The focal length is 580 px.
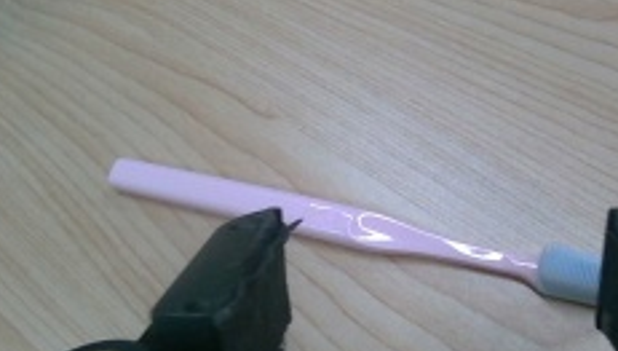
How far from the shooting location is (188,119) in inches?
9.33

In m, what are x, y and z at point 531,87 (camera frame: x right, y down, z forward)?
(0.073, -0.029, 0.186)

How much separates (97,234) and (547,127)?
0.541 feet

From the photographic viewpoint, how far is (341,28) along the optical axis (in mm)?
229

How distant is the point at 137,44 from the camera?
26.9cm

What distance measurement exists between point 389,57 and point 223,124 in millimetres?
67

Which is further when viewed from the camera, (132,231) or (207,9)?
(207,9)

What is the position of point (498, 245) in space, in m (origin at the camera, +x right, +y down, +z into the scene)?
(0.056, 0.021, 0.166)

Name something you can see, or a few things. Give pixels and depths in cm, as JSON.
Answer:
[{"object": "toothbrush", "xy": [341, 223], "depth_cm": 18.8}]

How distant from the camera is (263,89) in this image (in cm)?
22.9

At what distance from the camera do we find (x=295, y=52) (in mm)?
231

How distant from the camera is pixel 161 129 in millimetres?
239

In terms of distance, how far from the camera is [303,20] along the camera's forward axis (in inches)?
9.37

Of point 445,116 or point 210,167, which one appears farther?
point 210,167

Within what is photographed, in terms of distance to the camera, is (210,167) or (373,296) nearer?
(373,296)

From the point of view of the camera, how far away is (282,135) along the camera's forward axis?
0.708 feet

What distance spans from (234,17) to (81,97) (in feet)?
0.241
